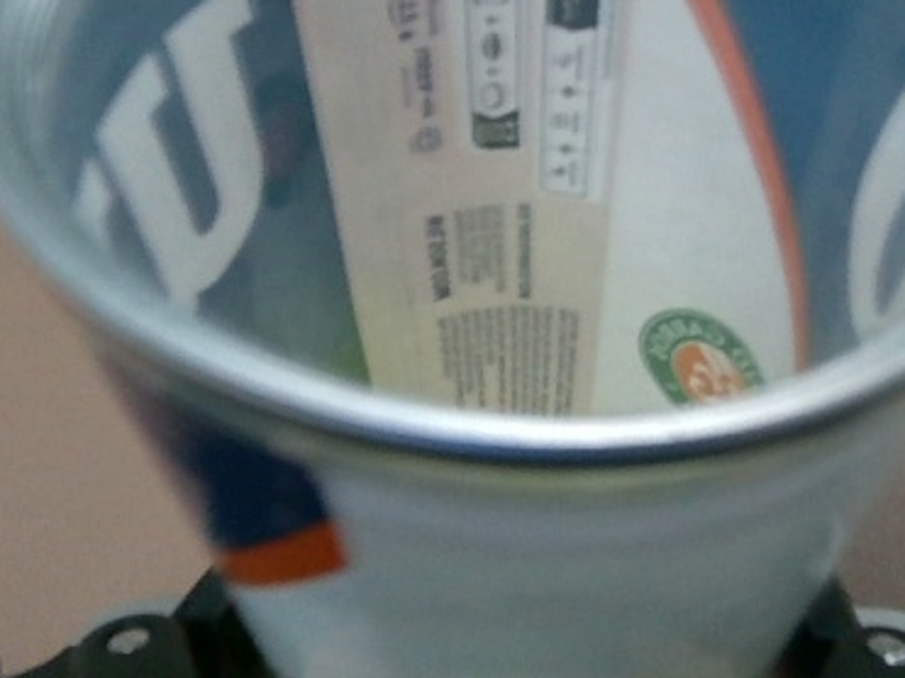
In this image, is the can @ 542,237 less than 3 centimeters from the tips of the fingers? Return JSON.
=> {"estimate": false}
